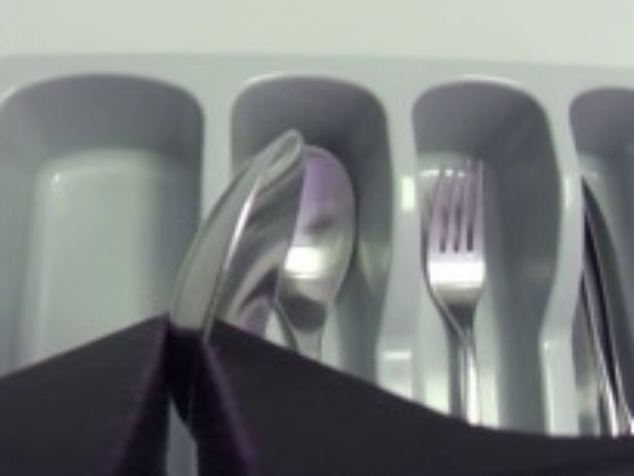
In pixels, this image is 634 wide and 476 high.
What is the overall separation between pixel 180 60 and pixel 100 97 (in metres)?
0.034

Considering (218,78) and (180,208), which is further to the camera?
(180,208)

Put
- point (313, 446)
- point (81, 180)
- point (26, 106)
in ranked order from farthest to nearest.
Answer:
point (81, 180) → point (26, 106) → point (313, 446)

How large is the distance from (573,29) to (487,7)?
50 millimetres

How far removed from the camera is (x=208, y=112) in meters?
0.236

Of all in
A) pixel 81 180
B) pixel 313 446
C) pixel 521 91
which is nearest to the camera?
pixel 313 446

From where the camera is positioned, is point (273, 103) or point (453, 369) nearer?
point (273, 103)

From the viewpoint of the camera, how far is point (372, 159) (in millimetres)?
259

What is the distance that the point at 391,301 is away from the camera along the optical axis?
0.246 meters

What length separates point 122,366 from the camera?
78 millimetres

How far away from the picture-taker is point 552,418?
0.251 meters

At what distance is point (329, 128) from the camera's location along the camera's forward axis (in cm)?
26.5

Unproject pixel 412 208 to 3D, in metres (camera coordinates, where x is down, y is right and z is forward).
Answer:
(-0.010, 0.033, 0.241)

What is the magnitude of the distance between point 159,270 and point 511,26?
214 millimetres

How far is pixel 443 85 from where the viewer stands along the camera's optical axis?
0.253 metres

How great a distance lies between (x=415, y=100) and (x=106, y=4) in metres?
0.165

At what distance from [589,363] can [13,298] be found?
0.233 m

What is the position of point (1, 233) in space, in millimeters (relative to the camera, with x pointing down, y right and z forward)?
(0, -112, 233)

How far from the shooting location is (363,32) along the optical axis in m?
0.328

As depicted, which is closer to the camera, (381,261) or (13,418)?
(13,418)

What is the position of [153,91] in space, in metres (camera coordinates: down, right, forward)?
(-0.053, -0.058, 0.243)

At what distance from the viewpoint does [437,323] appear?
0.281 meters

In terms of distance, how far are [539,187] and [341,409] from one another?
0.215 m
